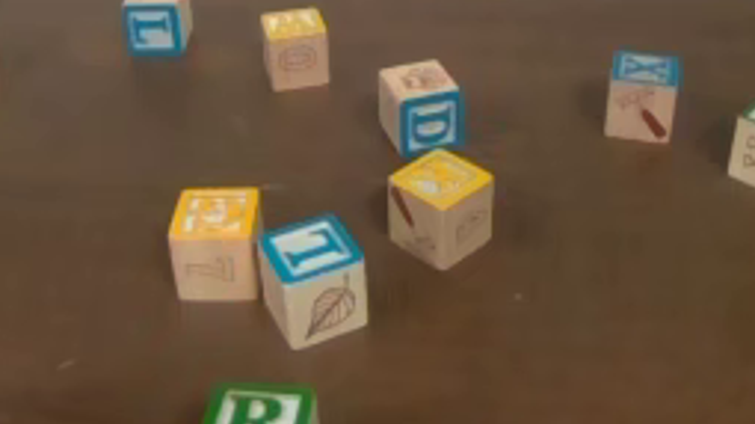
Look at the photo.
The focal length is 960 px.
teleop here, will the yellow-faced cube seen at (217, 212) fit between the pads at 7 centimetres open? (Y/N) Y
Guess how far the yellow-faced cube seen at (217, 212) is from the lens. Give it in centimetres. 35.9 centimetres, roughly.
